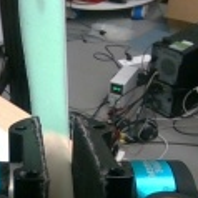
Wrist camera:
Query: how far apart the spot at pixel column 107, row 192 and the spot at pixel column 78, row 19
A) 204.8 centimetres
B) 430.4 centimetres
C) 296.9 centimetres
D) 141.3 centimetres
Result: C
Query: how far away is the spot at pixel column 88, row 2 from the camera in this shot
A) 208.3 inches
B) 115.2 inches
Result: B
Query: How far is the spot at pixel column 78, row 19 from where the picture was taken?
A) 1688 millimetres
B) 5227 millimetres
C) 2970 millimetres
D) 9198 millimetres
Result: C
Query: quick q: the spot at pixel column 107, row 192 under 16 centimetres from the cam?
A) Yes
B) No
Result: A
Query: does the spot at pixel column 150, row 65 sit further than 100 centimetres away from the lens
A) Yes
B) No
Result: A
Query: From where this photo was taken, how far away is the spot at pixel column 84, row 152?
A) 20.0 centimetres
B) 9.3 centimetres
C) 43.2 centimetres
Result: B
